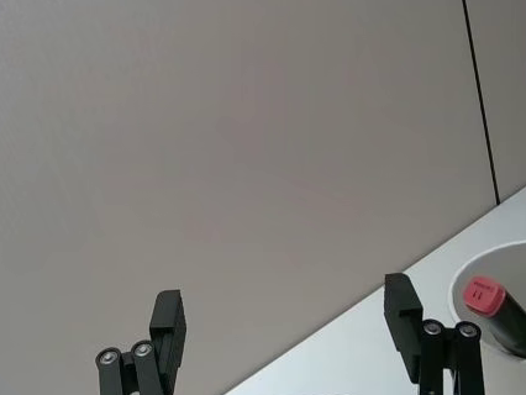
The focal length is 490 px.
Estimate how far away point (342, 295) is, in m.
0.416
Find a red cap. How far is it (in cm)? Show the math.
Pixel: (483, 295)
Endpoints: (474, 310), (494, 280)
Span in the image = √((494 - 474)² + (310 - 280)²) = 36 px
True span ≈ 1.3 cm
Depth = focal length · true span / span in the image = 490 · 1.3 / 36 = 17.7 cm
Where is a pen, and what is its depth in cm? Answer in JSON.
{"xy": [516, 330], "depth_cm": 18.2}
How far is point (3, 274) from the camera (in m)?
0.284
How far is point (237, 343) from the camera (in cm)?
37.0
